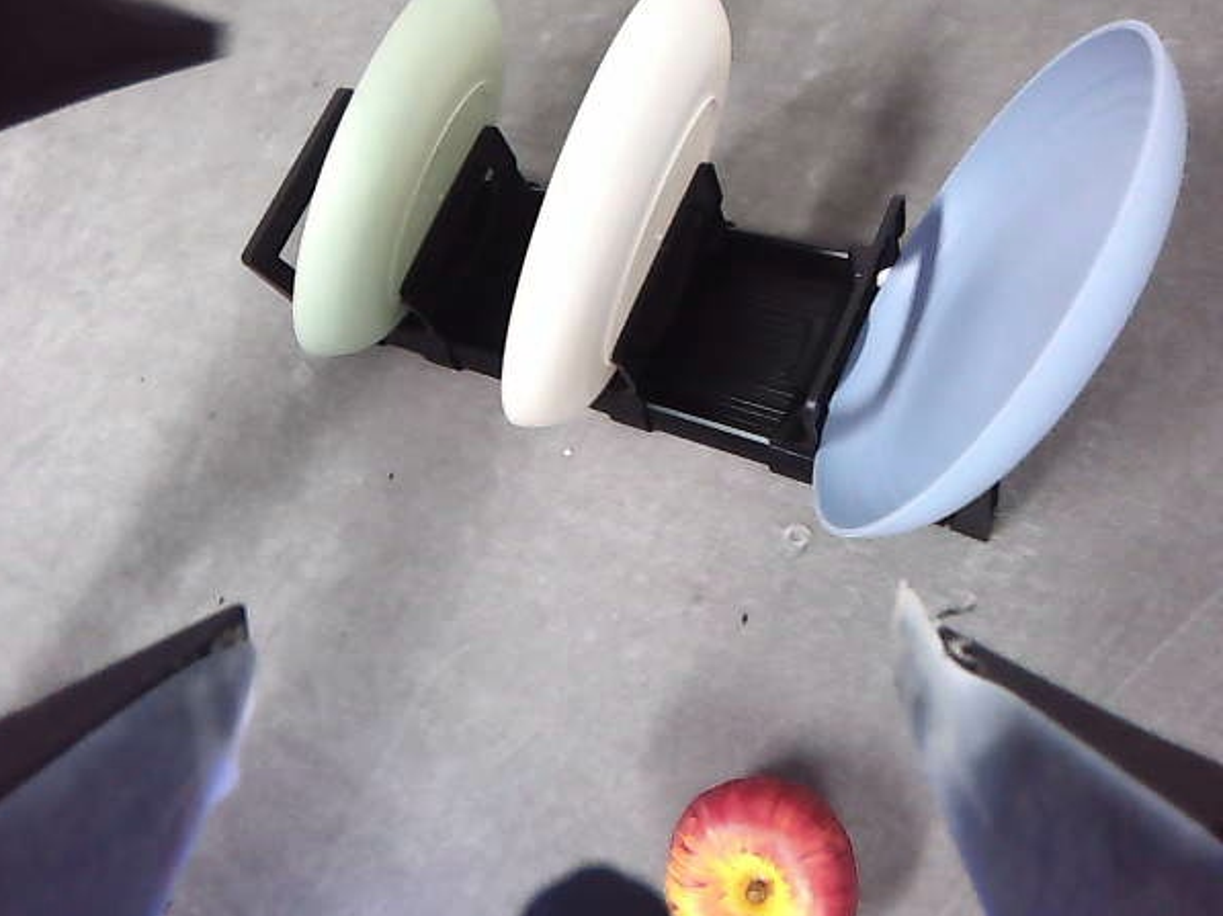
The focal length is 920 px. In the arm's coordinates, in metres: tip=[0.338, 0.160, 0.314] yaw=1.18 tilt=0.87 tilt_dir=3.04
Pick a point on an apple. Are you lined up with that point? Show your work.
Apple: at (761, 867)
Going straight down, the gripper lands at: (785, 799)
Error right in the image ≈ -0.010 m
Error up in the image ≈ -0.023 m
Image right, in the arm's axes = (cos(yaw), sin(yaw)) = (cos(1.18), sin(1.18)) = (0.381, 0.925)
Image up, in the arm's axes = (-sin(yaw), cos(yaw)) = (-0.925, 0.381)
Move = error right × image right + error up × image up = -0.010 × (0.381, 0.925) + (-0.023) × (-0.925, 0.381) = (0.017, -0.018) m
Target = tip + move = (0.338, 0.160) + (0.017, -0.018) = (0.355, 0.142) m
Distance to move = √(0.017² + (-0.018)²) = 0.025 m
Lined up (within 0.02 m)? 0.025 ≥ 0.02, so no
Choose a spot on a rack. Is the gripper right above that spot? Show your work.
Rack: at (744, 335)
Going straight down, the gripper lands at: (785, 799)
Error right in the image ≈ -0.005 m
Error up in the image ≈ 0.223 m
Image right, in the arm's axes = (cos(yaw), sin(yaw)) = (cos(1.18), sin(1.18)) = (0.381, 0.925)
Image up, in the arm's axes = (-sin(yaw), cos(yaw)) = (-0.925, 0.381)
Move = error right × image right + error up × image up = -0.005 × (0.381, 0.925) + 0.223 × (-0.925, 0.381) = (-0.208, 0.080) m
Target = tip + move = (0.338, 0.160) + (-0.208, 0.080) = (0.130, 0.240) m
Distance to move = √((-0.208)² + 0.080²) = 0.223 m
Lined up (within 0.02 m)? 0.223 ≥ 0.02, so no
